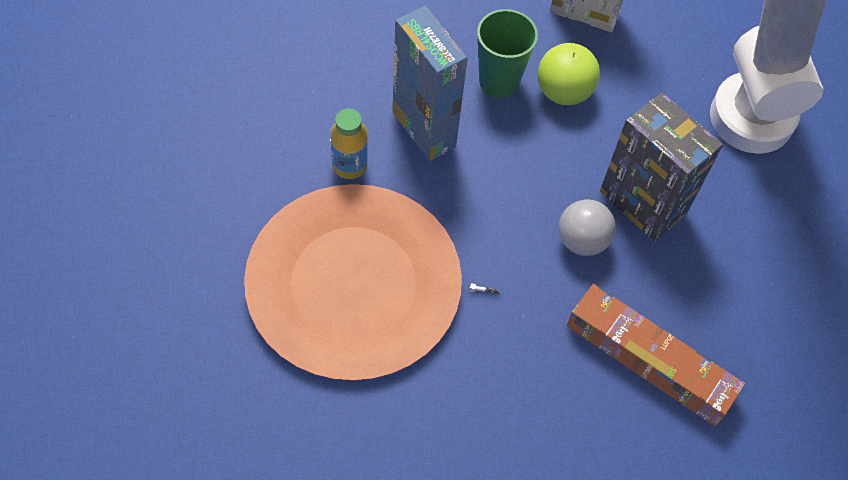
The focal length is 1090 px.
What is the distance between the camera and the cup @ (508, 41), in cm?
The cup @ (508, 41) is at a depth of 139 centimetres.
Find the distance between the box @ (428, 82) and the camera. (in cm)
The box @ (428, 82) has a depth from the camera of 123 centimetres.
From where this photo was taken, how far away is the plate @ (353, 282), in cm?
Seen from the camera, the plate @ (353, 282) lies at a depth of 127 centimetres.
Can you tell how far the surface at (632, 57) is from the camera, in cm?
The estimated depth of the surface at (632, 57) from the camera is 145 centimetres.
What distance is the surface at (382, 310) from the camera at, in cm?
The surface at (382, 310) has a depth from the camera of 126 centimetres.
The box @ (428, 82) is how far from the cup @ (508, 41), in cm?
Between the cup @ (508, 41) and the box @ (428, 82), the distance is 20 centimetres.
